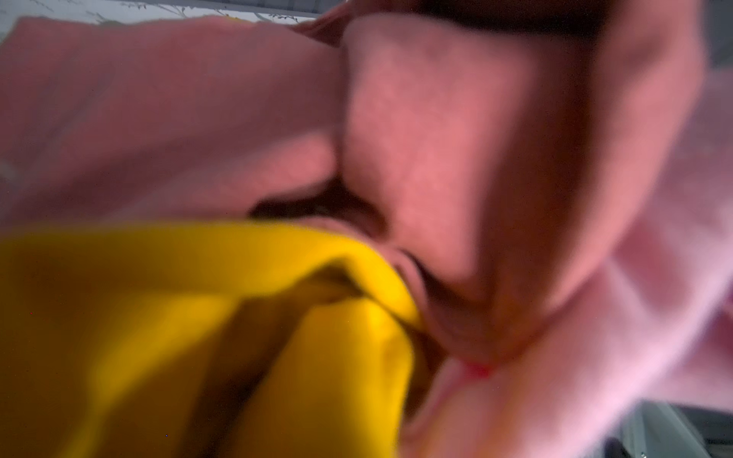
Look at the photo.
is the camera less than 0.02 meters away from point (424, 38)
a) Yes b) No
b)
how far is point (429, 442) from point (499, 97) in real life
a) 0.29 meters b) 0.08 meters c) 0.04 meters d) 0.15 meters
b)
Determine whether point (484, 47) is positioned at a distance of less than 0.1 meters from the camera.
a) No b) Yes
b)
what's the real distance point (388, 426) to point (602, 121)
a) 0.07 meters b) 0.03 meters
a)
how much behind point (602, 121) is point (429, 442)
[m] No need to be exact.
0.02 meters
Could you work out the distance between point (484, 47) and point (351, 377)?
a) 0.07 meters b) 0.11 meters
a)
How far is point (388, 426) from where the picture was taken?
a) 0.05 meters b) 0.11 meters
a)
